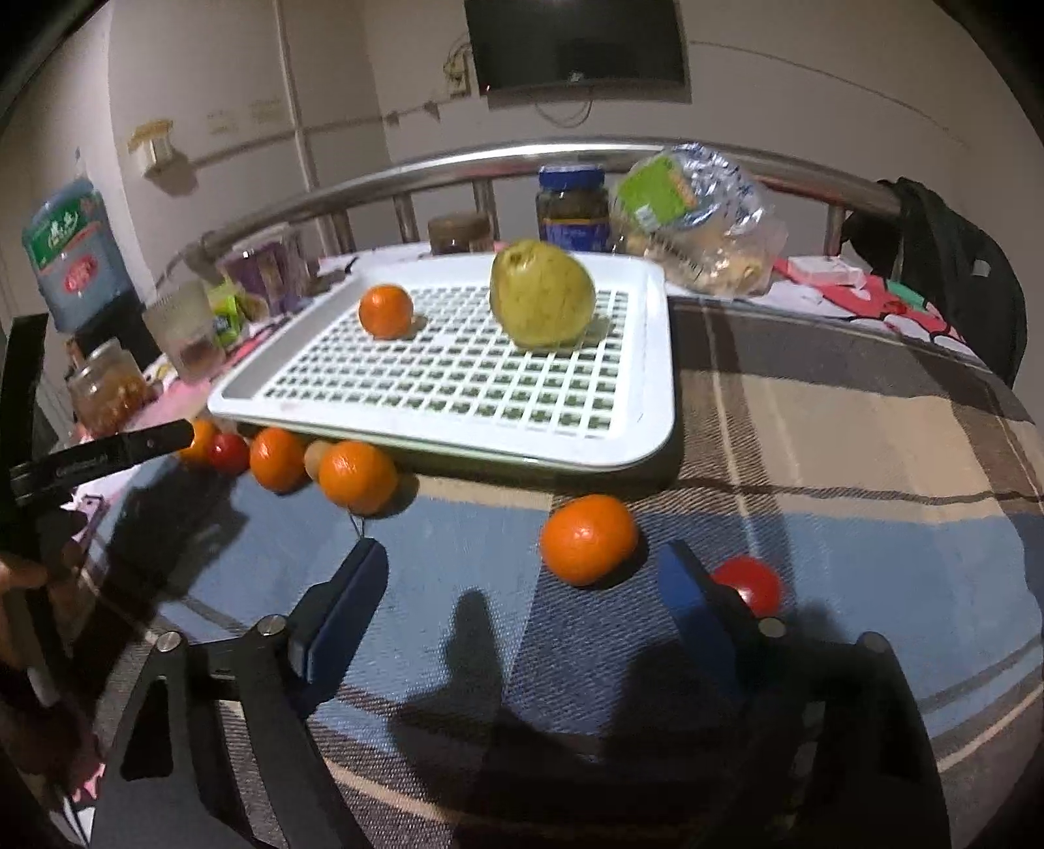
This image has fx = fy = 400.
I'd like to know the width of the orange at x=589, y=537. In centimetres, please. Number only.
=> 3.7
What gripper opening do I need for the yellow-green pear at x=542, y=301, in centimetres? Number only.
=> 6.7
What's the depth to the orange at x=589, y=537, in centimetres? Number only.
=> 13.5
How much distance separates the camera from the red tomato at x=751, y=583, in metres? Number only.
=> 0.116
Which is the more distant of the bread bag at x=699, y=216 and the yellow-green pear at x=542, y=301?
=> bread bag
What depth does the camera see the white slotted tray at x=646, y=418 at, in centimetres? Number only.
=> 17.0
